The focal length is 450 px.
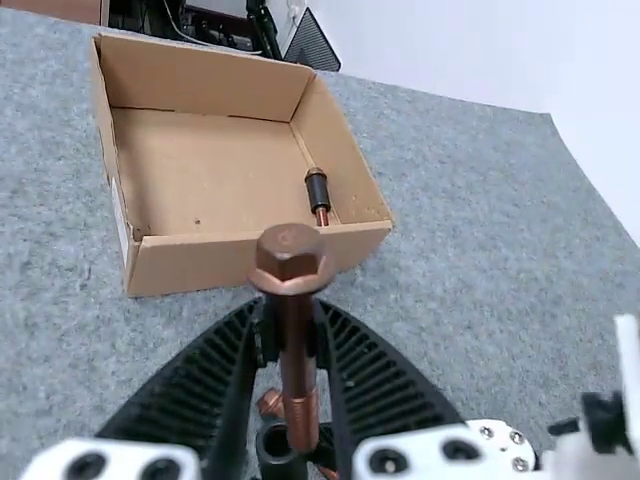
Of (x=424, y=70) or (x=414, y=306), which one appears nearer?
(x=414, y=306)

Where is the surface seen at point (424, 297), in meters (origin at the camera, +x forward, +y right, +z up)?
(0.397, 0.102, -0.057)

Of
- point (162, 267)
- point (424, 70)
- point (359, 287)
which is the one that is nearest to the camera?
point (162, 267)

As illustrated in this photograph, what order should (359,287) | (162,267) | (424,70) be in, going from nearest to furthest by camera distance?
1. (162,267)
2. (359,287)
3. (424,70)

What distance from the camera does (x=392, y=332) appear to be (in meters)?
0.361

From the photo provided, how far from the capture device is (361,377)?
95mm

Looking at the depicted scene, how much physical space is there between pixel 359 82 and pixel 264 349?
0.536 meters

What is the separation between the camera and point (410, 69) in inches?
34.54

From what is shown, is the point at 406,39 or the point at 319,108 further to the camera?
the point at 406,39

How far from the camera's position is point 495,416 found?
0.344 m

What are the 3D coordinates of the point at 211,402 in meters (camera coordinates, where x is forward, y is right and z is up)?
(0.090, -0.019, -0.034)

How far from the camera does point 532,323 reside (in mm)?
422

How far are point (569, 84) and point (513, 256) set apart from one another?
0.344m

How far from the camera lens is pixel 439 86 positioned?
817 millimetres

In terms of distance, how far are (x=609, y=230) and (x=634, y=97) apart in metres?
0.185

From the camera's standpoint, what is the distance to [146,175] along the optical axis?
37.2 cm

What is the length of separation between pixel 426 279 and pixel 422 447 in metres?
0.349

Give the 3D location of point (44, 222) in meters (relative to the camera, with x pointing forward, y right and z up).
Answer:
(0.315, -0.183, 0.007)

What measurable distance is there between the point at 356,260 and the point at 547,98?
507 millimetres

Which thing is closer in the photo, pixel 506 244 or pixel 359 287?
pixel 359 287

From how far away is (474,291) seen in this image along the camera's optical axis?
42.3cm

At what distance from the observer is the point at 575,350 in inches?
16.44

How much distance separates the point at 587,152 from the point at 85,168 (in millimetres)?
639
